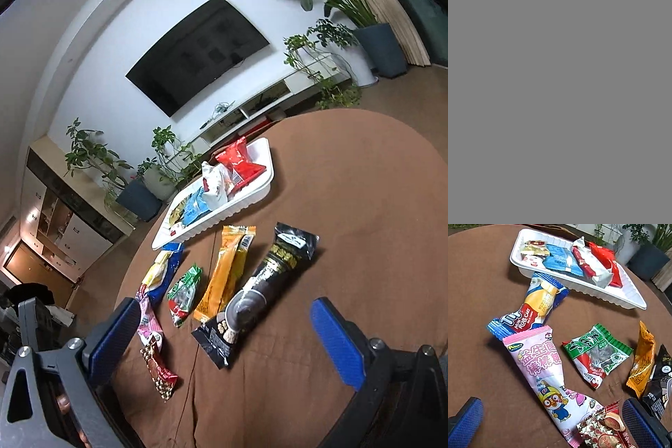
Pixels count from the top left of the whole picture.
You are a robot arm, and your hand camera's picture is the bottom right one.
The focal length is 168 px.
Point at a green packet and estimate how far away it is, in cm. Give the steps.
Location: (596, 355)
Edges: (580, 336), (613, 369)
Apparent size = √((613 − 580)² + (369 − 336)²) = 47 px
Real size ≈ 6.5 cm
Depth = focal length × real size ÷ apparent size = 168 × 6.5 ÷ 47 = 23.2 cm
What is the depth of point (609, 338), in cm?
23.8
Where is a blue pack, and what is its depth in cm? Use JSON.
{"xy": [560, 262], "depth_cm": 31.3}
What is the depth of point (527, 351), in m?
0.168
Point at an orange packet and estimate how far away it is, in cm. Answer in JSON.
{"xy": [641, 360], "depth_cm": 24.2}
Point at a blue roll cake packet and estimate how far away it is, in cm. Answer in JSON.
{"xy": [530, 307], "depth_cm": 19.2}
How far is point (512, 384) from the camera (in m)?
0.175
